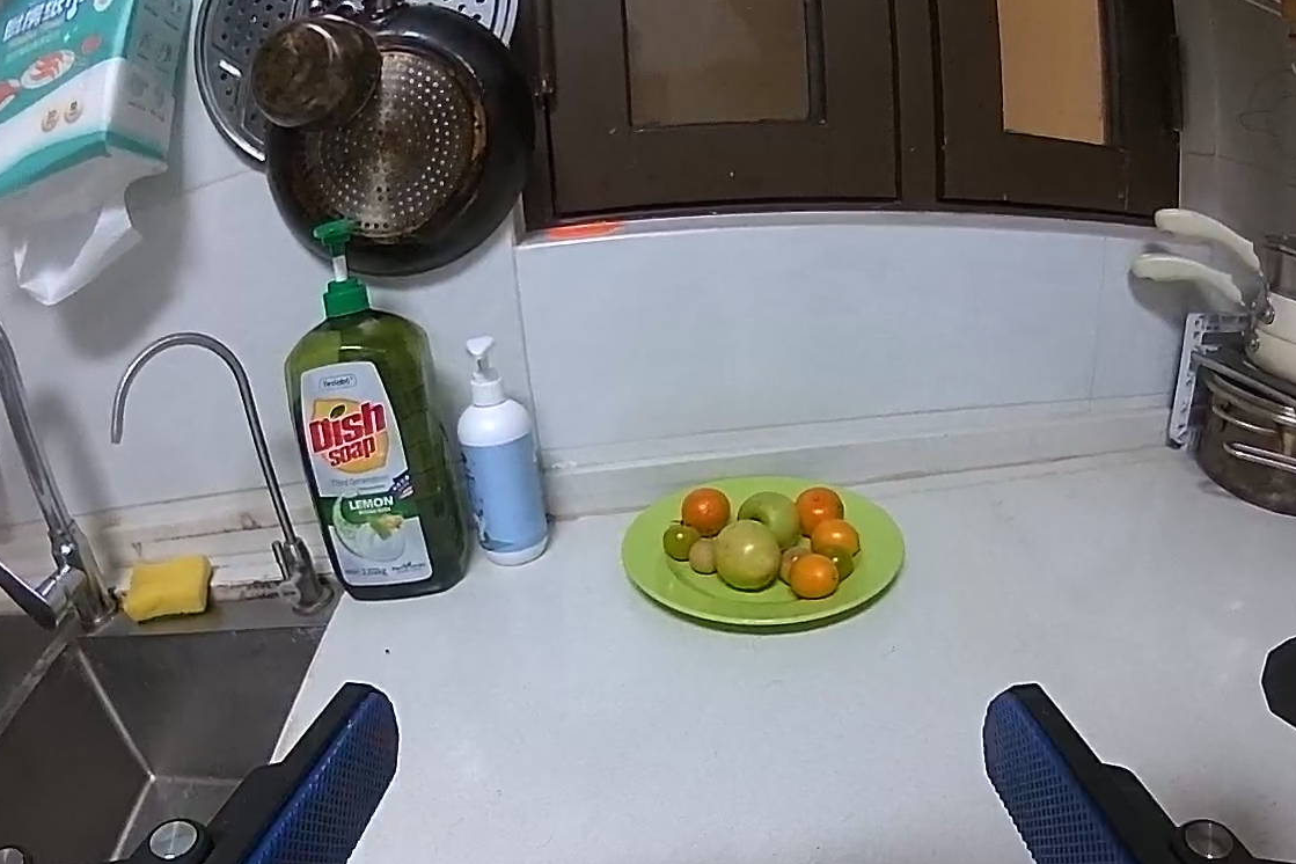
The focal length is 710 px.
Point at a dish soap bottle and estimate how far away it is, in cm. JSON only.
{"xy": [374, 453], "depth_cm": 48.7}
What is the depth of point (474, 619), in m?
0.520
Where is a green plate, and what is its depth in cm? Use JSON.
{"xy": [871, 591], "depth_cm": 49.2}
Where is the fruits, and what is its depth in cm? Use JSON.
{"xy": [768, 544], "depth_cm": 51.5}
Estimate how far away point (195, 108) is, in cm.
45.4
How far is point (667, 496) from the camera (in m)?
0.637
